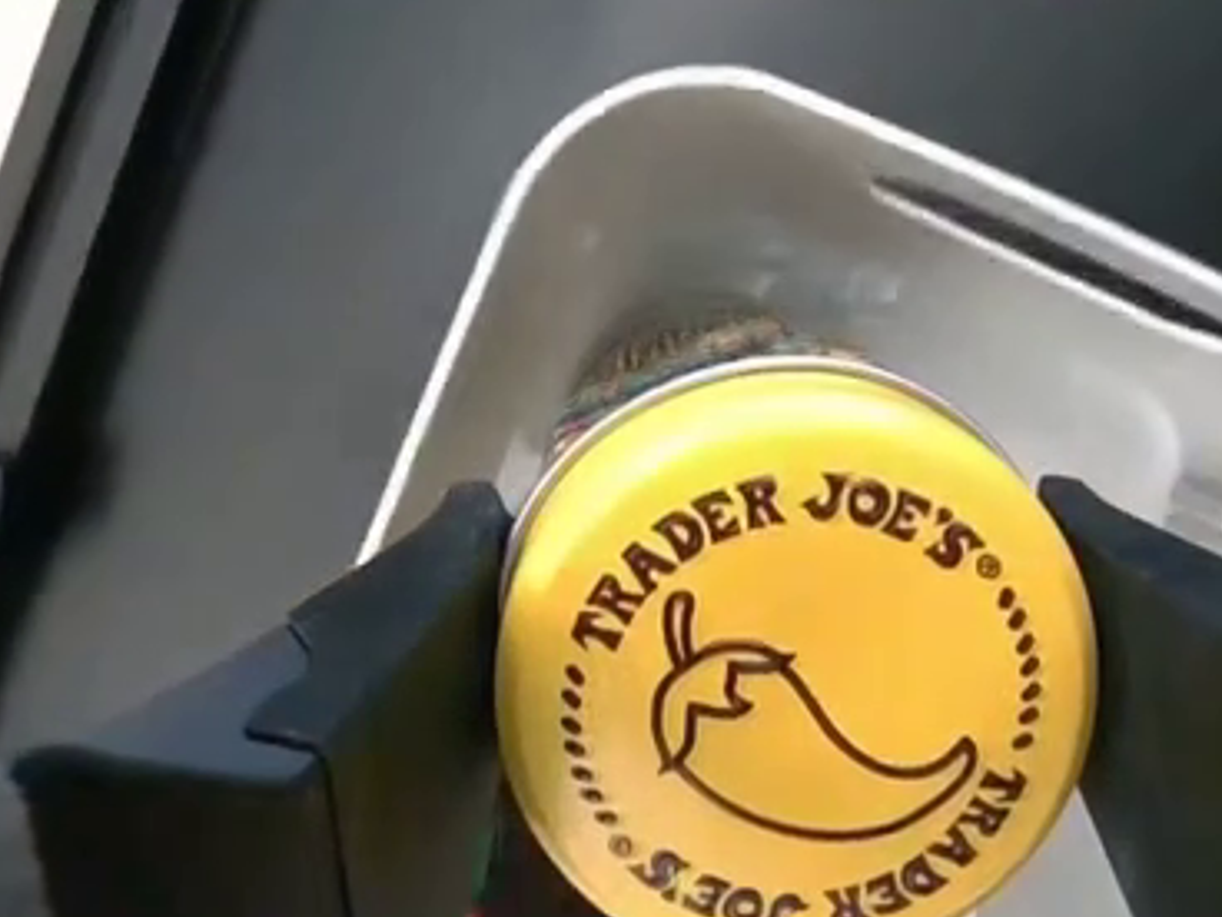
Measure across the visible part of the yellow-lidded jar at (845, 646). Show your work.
True size ≈ 4.5 cm
Edge pixels: (499, 646), (1090, 646)
Apparent size = 1090 - 499 = 591 px
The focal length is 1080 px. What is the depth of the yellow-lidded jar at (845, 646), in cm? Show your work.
Distance = focal length * true size / apparent size = 1080 * 4.5 / 591 = 8.2 cm
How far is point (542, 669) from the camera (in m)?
0.082
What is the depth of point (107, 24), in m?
0.212
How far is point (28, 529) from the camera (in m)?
0.231
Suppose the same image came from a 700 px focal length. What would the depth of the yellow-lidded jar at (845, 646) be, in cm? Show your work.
Distance = focal length * true size / apparent size = 700 * 4.5 / 591 = 5.3 cm
